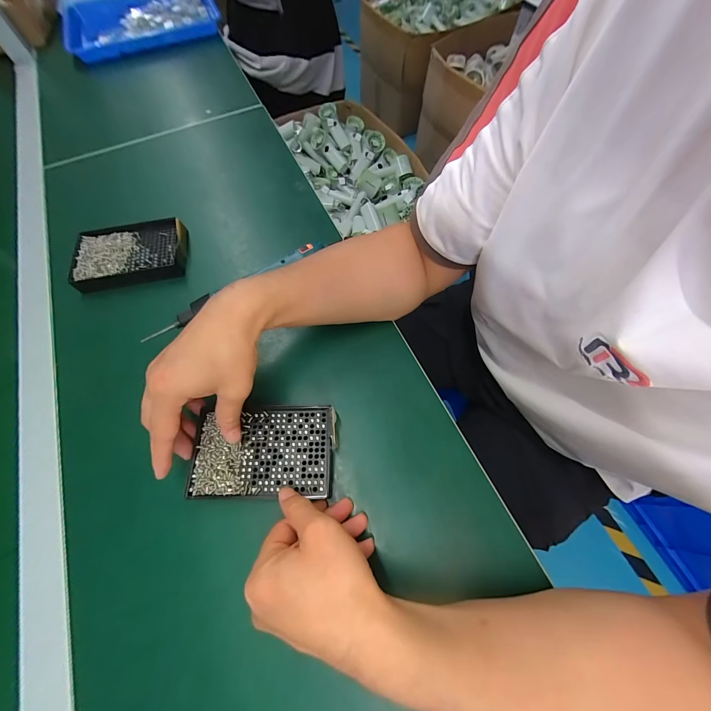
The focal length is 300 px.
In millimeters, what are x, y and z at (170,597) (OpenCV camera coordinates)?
(-173, 225, 279)

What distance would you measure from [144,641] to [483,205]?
47.4cm

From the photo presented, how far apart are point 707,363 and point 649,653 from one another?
18.8 centimetres

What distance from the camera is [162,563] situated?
0.956 ft

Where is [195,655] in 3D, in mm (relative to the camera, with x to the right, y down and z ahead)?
(-139, 261, 260)

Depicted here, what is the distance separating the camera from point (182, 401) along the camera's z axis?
24.3 cm

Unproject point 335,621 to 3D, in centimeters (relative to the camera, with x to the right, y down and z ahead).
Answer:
(-1.3, 16.8, 19.0)

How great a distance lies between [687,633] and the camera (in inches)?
7.98

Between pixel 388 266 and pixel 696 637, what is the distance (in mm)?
363

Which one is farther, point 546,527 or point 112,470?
point 546,527

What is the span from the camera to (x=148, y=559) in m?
0.291

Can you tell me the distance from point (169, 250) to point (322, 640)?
18.09 inches

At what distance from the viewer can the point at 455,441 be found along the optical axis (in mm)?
311

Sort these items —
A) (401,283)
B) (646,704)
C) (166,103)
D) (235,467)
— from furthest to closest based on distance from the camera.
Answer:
(166,103) → (401,283) → (235,467) → (646,704)

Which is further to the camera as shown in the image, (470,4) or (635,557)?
(470,4)

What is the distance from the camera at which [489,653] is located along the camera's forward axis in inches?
7.48

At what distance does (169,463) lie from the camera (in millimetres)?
271

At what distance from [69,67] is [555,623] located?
121.3cm

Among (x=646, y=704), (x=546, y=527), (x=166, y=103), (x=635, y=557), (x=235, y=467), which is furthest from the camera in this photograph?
(x=635, y=557)

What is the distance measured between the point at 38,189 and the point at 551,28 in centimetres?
71.1

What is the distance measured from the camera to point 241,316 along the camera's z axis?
0.822 ft

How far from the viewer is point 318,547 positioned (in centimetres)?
20.8

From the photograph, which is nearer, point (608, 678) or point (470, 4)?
point (608, 678)
